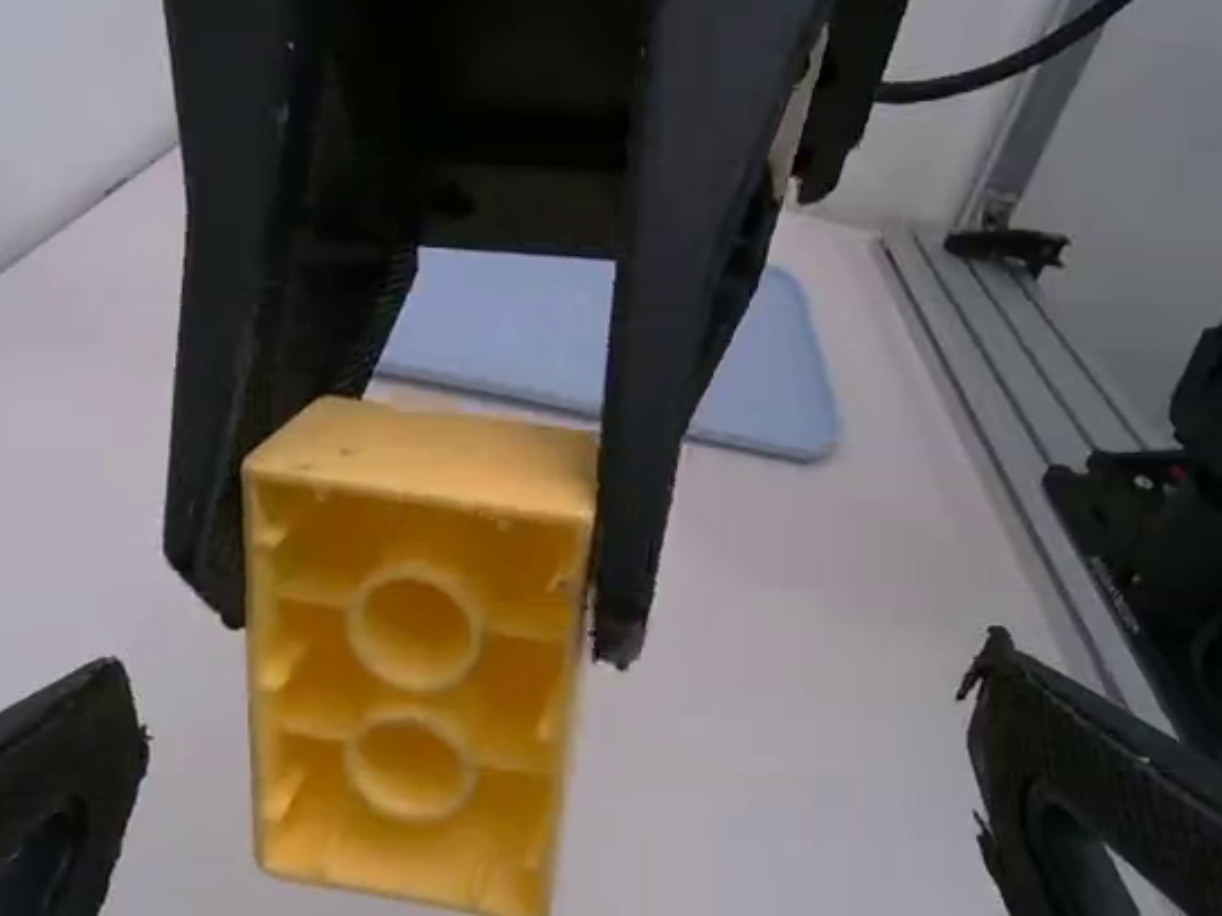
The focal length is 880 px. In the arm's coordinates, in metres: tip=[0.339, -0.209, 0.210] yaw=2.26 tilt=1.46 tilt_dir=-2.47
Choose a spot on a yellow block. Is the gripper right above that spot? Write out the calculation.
Yellow block: at (419, 660)
Going straight down, the gripper lands at: (557, 703)
Error right in the picture ≈ -0.015 m
Error up in the picture ≈ -0.002 m
Picture right, in the arm's axes = (cos(yaw), sin(yaw)) = (cos(2.26), sin(2.26)) = (-0.636, 0.772)
Picture up, in the arm's axes = (-sin(yaw), cos(yaw)) = (-0.772, -0.636)
Move = error right × picture right + error up × picture up = -0.015 × (-0.636, 0.772) + (-0.002) × (-0.772, -0.636) = (0.011, -0.010) m
New position = tip + move = (0.339, -0.209) + (0.011, -0.010) = (0.350, -0.219) m
Distance to move = √(0.011² + (-0.010)²) = 0.015 m
Lined up (within 0.02 m)? 0.015 < 0.02, so yes
